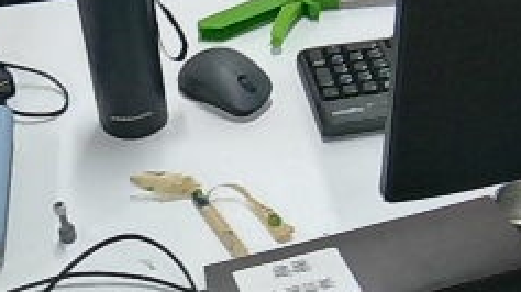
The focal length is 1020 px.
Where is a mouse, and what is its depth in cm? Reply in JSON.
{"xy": [223, 77], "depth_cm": 101.1}
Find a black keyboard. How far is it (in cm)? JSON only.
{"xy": [344, 73], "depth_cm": 100.3}
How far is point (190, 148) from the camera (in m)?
0.976
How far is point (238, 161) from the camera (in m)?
0.950
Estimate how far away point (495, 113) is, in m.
0.638
